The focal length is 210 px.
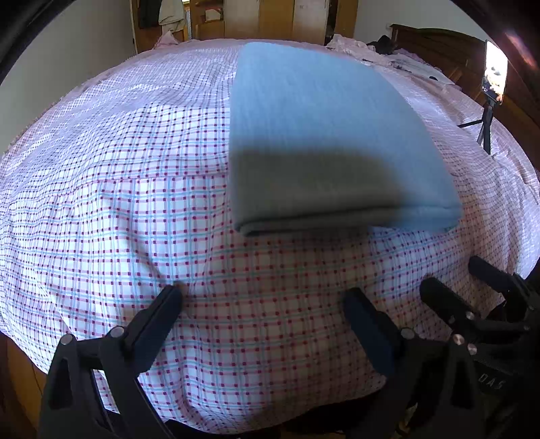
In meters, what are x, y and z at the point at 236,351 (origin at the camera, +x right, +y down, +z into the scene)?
(-0.013, 0.061, 0.090)

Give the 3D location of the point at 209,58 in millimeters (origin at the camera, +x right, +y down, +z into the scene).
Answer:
(-103, -333, 289)

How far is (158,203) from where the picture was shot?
115 mm

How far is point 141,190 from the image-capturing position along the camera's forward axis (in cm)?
11.6

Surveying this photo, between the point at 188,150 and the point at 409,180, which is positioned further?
the point at 188,150

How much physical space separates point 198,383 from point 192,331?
3.1cm

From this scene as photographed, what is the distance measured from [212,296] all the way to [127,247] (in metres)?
0.058

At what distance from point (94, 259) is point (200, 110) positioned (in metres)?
0.140

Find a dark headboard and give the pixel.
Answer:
(438, 44)

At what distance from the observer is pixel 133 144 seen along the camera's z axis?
0.410 feet

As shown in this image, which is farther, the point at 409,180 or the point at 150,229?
the point at 150,229

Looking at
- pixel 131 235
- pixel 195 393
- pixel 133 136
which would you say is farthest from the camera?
pixel 133 136

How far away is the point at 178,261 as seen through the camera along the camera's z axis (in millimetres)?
108

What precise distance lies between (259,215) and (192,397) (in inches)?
4.13

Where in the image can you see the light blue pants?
(321,134)

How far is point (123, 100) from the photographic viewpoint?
0.703 feet

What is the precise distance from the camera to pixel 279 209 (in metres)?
0.078

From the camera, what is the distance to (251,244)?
0.351 ft

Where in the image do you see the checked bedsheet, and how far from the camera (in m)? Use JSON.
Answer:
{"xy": [118, 202], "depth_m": 0.110}

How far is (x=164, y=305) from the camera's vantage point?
0.082 metres
